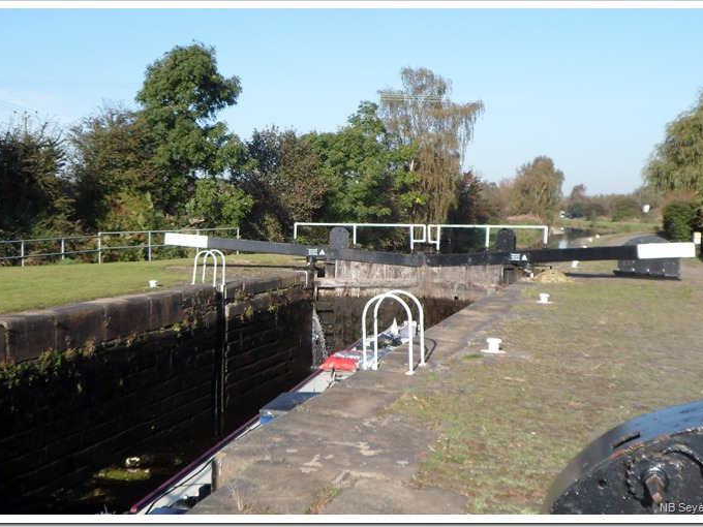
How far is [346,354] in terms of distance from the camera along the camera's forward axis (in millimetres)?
10712

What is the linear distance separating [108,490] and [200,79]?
57.1 feet

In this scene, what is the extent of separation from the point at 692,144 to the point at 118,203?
22.3 metres

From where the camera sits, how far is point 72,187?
821 inches

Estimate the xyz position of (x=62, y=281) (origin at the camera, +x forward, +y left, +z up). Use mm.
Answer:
(12116, 4617, -289)

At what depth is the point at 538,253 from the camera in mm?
16576

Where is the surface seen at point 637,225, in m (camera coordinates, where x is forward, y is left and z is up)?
(45.02, -17.08, 2.26)

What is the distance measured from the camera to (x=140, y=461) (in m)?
9.42

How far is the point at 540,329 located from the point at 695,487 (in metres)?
7.23

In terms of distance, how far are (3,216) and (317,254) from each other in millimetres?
7584

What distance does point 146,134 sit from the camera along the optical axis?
23005 millimetres

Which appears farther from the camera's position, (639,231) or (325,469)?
(639,231)

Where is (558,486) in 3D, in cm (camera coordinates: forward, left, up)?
(270, -74, -80)

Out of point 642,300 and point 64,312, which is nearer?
point 64,312

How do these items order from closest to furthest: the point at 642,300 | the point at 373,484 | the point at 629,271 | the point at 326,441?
the point at 373,484 → the point at 326,441 → the point at 642,300 → the point at 629,271

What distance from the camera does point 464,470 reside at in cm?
433

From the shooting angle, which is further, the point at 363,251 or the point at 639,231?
the point at 639,231

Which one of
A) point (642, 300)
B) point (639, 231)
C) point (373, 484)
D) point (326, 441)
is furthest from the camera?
point (639, 231)

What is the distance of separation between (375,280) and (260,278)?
16.2 ft

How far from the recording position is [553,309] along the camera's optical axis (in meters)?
11.6

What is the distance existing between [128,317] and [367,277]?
9447mm

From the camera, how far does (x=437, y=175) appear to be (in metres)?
34.7

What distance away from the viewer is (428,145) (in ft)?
115
